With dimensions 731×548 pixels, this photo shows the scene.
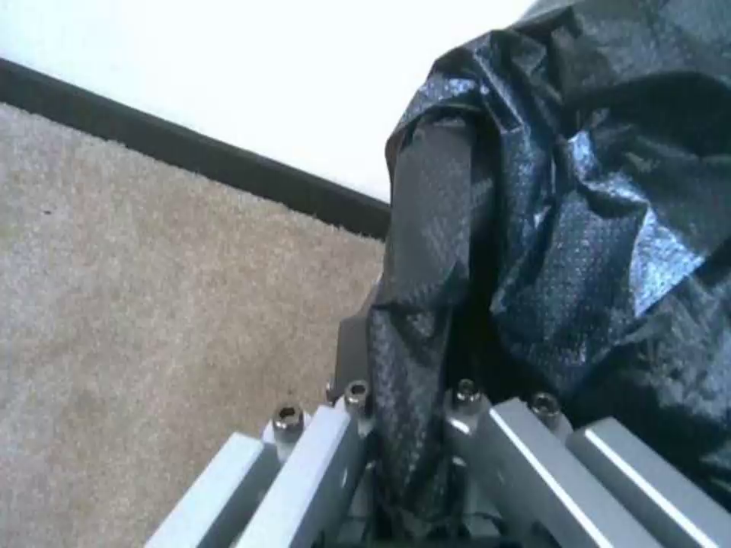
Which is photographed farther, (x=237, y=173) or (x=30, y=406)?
(x=237, y=173)

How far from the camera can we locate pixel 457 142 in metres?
0.120

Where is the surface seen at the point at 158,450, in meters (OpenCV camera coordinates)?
(-0.213, 0.136, 0.380)

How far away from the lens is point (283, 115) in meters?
0.458

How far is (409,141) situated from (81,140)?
0.542 meters

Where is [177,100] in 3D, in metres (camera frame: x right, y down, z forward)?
(-0.229, -0.162, 0.451)

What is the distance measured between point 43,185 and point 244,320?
0.273 m

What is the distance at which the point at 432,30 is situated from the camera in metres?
0.365

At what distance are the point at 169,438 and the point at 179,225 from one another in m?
0.211

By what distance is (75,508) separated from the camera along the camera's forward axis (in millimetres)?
340

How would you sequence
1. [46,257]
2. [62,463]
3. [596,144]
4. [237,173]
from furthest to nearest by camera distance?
[237,173] → [46,257] → [62,463] → [596,144]

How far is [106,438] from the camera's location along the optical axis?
14.69 inches

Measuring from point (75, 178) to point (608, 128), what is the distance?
1.870 ft

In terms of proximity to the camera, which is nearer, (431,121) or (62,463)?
(431,121)

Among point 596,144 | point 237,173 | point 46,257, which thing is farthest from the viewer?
point 237,173

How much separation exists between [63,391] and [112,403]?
1.85 inches

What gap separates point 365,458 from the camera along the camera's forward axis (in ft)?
0.324

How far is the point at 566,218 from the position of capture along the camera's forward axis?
0.401 ft

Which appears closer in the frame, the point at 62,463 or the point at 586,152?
the point at 586,152

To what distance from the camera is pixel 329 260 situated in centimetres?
53.2

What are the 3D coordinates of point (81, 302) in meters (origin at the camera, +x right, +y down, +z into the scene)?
(-0.321, 0.023, 0.416)

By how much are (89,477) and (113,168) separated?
0.301 meters

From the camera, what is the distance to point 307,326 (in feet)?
1.581
